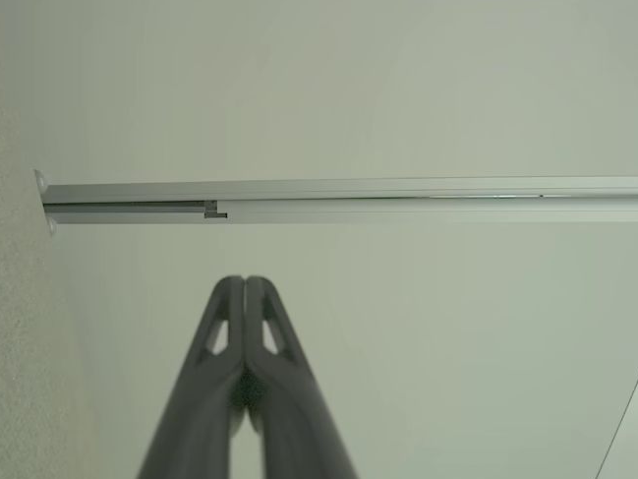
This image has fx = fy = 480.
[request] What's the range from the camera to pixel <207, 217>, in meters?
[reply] Its depth is about 0.718 meters.
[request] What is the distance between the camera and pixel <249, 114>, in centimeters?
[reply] About 66.3 centimeters from the camera.
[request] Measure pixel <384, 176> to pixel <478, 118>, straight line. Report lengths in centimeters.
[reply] That's roughly 14.7 centimeters.
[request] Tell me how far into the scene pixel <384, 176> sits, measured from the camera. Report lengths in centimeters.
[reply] 72.6 centimeters.
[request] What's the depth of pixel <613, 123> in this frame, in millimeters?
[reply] 727 millimeters from the camera.
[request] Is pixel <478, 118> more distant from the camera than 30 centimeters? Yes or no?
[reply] Yes
